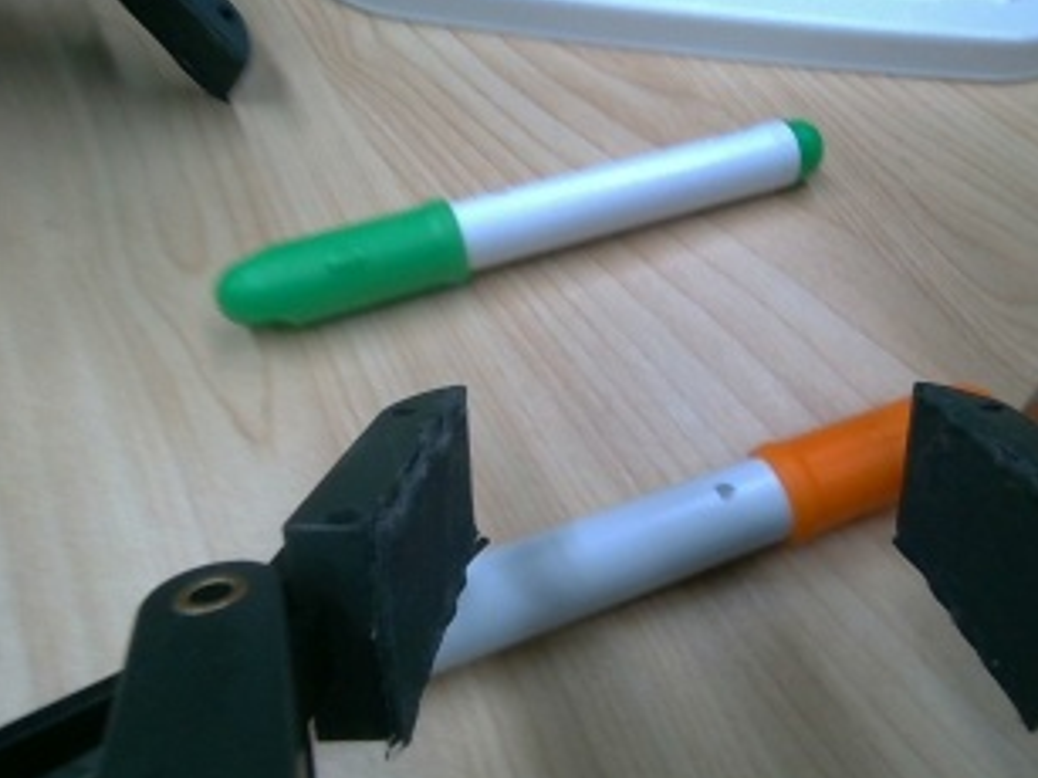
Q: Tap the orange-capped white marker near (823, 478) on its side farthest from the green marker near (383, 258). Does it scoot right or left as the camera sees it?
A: left
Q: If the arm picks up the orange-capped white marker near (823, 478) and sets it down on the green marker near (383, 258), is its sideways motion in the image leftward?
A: yes
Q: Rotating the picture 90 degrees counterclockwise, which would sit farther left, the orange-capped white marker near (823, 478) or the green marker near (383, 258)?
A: the green marker
